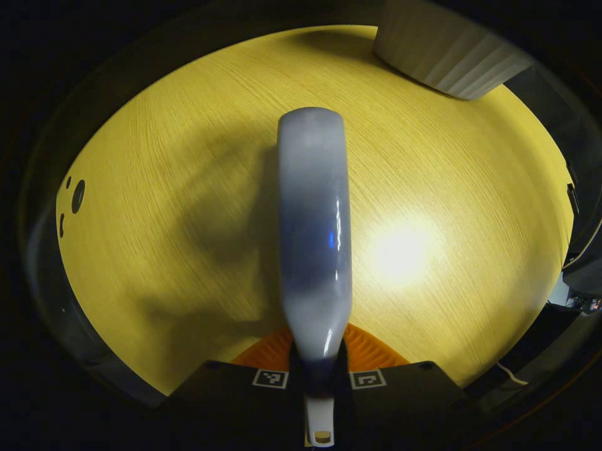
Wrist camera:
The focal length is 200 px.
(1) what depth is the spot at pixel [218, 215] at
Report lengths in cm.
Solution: 13.2 centimetres.
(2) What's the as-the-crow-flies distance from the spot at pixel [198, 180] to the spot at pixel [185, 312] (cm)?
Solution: 11.7 centimetres.
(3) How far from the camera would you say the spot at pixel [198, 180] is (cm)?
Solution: 13.3 centimetres.
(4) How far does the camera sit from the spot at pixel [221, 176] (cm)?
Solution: 13.3 centimetres.
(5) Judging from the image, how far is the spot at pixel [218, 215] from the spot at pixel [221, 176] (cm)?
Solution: 3.2 centimetres.
